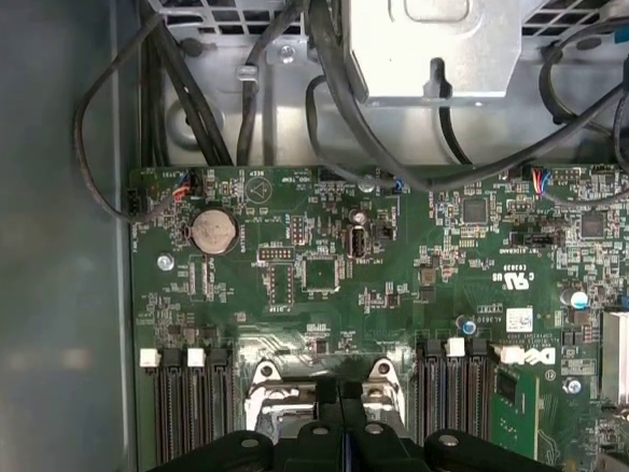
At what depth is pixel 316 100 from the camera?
8.35 inches

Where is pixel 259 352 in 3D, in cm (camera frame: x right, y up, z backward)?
(-2.6, -5.5, -20.3)

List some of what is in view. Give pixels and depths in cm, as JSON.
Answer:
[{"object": "green board", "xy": [329, 274], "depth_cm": 20.2}]

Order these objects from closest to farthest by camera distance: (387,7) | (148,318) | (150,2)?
1. (387,7)
2. (150,2)
3. (148,318)

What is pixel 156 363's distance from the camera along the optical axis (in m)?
0.186

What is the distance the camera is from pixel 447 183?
7.50 inches

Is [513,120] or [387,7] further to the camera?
[513,120]

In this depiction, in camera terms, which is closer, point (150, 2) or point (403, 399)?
point (150, 2)

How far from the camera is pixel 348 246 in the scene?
0.194m

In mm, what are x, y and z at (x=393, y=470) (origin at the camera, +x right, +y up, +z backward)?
(16, -48, -88)

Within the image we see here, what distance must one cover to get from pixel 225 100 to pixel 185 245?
7.6cm

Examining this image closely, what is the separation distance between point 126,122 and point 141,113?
1.3 cm

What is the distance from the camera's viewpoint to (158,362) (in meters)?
0.189

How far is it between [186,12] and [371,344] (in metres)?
0.168

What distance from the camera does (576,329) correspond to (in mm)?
207

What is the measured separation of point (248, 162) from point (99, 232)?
0.250 ft

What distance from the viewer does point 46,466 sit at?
138 mm

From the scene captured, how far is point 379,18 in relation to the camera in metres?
0.117
